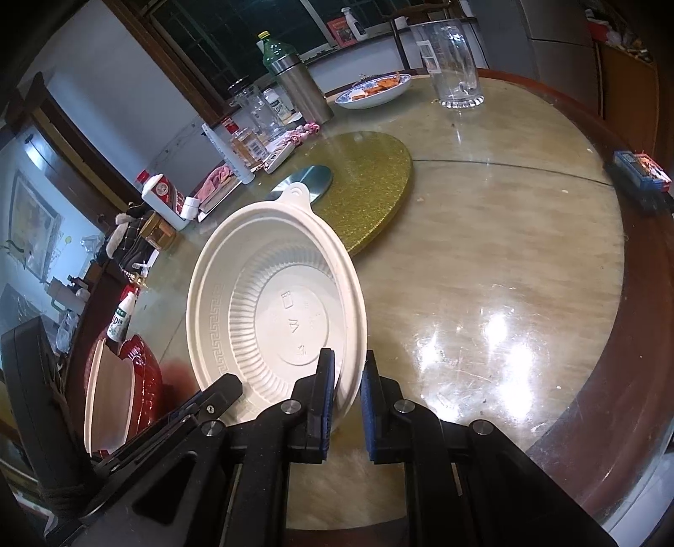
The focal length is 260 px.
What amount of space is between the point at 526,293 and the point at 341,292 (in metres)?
0.157

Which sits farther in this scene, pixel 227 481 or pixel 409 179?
pixel 409 179

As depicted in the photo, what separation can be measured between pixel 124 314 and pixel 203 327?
0.575m

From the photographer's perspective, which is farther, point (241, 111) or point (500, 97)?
point (241, 111)

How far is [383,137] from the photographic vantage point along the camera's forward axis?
0.340 metres

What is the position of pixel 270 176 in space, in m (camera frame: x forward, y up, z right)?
(0.435, 0.210, -0.137)

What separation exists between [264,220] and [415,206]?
18.0 cm

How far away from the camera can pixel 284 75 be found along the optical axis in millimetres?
394

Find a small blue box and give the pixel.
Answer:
(640, 168)

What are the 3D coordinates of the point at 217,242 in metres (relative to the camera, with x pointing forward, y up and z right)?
(0.161, 0.032, -0.087)

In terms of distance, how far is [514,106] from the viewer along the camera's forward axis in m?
0.295

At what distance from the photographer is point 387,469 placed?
0.488 ft

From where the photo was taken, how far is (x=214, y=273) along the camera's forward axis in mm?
176

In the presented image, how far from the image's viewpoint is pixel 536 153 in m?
0.227

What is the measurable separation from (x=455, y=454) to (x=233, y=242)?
0.172 m

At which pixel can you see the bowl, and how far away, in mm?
(274, 312), 183 mm

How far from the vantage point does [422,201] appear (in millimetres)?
265

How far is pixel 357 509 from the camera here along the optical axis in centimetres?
13.8

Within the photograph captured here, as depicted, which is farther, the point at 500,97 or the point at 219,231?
the point at 500,97
